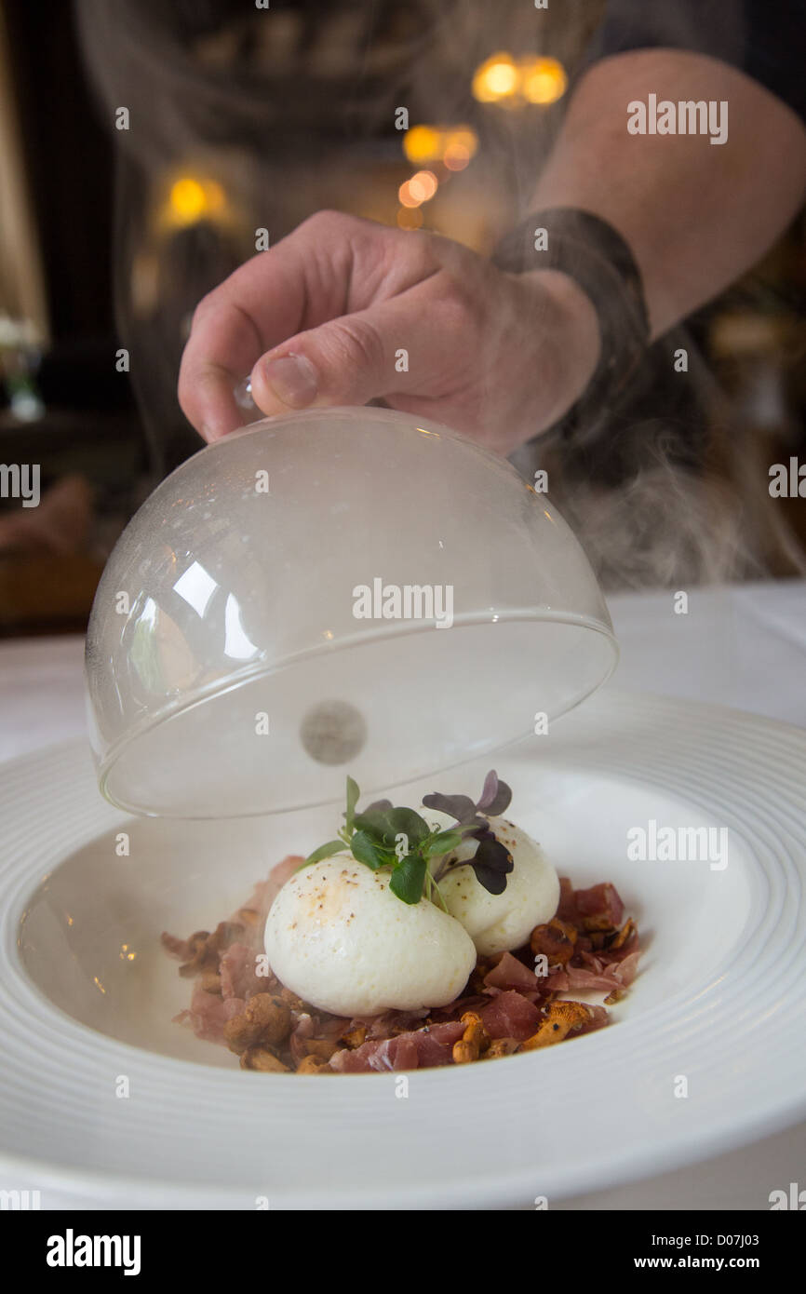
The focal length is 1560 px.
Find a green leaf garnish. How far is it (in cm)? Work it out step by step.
Position in the image: (422, 840)
Edge pixels: (308, 855), (503, 845)
Apparent size = sqrt((503 - 308)**2 + (855 - 845)**2) = 195 px
Actual size ~ 5.6 cm
Distance from the camera = focal length * actual size / apparent size = 1560 * 5.6 / 195 = 44.8 cm
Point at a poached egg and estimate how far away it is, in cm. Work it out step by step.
Position in the image: (364, 942)
Edge pixels: (271, 914), (467, 976)
Apparent size = sqrt((467 - 271)**2 + (976 - 914)**2) = 206 px
Actual size ~ 5.9 cm
Distance from the camera = focal length * actual size / apparent size = 1560 * 5.9 / 206 = 44.7 cm
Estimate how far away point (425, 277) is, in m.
0.571
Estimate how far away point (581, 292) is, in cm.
65.2
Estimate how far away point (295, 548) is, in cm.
38.9
